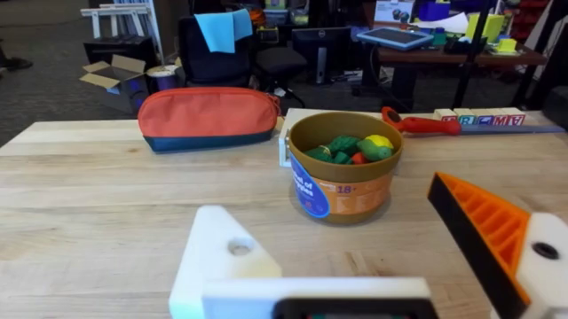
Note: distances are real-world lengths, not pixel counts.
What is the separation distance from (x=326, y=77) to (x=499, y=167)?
291.6 centimetres

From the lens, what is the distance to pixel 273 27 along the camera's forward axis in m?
2.834

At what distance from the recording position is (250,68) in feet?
7.086

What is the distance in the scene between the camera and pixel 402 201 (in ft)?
1.462

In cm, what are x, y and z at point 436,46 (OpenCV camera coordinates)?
(71.8, -54.0, 149.8)

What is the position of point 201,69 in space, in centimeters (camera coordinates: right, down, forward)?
(-48.8, -57.3, 198.3)

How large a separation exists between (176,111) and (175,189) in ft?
0.470

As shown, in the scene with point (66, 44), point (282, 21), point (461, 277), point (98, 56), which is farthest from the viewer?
point (66, 44)

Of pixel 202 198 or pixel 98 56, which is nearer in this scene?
pixel 202 198

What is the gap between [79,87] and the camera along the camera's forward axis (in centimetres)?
342.9

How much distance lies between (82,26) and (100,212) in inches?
280.16

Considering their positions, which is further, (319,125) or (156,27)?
(156,27)

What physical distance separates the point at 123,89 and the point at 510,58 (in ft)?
8.772

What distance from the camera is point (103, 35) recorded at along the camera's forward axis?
128.72 inches

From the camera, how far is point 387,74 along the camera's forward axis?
9.521ft

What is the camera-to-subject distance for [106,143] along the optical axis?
23.44 inches

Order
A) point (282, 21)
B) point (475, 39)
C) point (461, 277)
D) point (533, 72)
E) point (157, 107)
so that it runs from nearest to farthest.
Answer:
point (461, 277), point (157, 107), point (475, 39), point (533, 72), point (282, 21)

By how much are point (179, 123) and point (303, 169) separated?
0.889 feet

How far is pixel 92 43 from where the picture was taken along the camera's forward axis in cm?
297.8

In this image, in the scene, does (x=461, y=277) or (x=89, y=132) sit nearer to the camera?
(x=461, y=277)

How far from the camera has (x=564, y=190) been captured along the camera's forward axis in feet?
1.501

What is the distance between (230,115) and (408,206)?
31.7cm

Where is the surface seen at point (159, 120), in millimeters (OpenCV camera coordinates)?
(-205, -72, 543)
